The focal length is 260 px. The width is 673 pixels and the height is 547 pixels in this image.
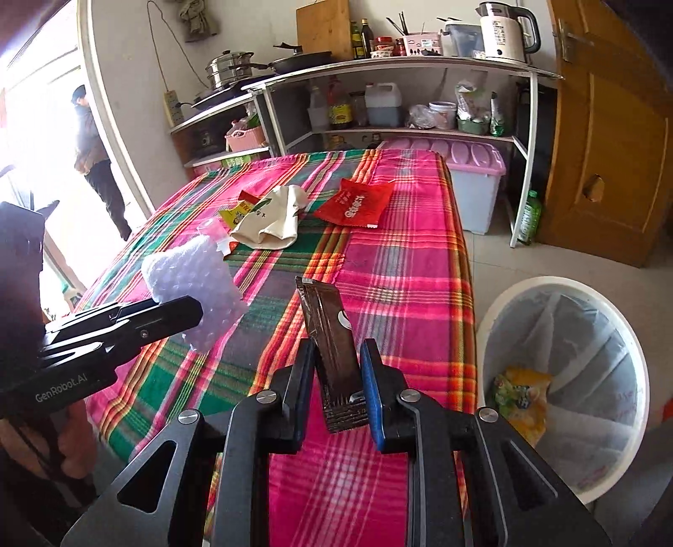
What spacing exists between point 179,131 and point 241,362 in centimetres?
156.3

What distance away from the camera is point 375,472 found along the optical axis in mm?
111

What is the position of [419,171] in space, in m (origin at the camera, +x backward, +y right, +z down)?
(-0.350, 0.128, -0.169)

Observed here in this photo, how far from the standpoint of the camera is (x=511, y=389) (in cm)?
25.8

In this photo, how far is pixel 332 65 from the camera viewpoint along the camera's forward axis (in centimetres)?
63.8

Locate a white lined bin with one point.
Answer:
(564, 378)

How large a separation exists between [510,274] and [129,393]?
3.506 feet

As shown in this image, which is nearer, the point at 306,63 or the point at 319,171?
the point at 319,171

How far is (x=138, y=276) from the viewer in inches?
12.00

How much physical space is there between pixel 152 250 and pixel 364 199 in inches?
13.36

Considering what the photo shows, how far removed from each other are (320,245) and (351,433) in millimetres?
181

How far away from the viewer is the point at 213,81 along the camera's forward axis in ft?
3.000

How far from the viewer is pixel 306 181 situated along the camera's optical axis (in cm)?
38.6

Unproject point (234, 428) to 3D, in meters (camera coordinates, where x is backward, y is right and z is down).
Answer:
(-0.062, -0.028, 0.041)

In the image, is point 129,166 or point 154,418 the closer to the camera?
point 154,418

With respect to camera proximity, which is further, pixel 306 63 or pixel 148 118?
pixel 148 118

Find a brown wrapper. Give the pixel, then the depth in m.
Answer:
(328, 336), 0.124 m

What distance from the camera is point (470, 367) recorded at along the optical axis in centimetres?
14.4

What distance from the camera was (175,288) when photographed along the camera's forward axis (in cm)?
12.7
